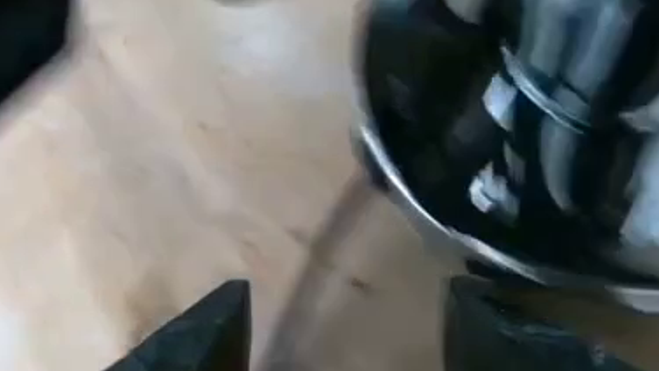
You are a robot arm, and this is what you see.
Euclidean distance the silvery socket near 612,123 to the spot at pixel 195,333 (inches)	2.9
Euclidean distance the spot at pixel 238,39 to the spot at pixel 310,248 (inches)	3.0
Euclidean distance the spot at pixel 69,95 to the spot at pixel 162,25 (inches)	1.5
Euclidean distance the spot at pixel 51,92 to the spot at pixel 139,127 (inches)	1.9
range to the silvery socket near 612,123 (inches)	3.8
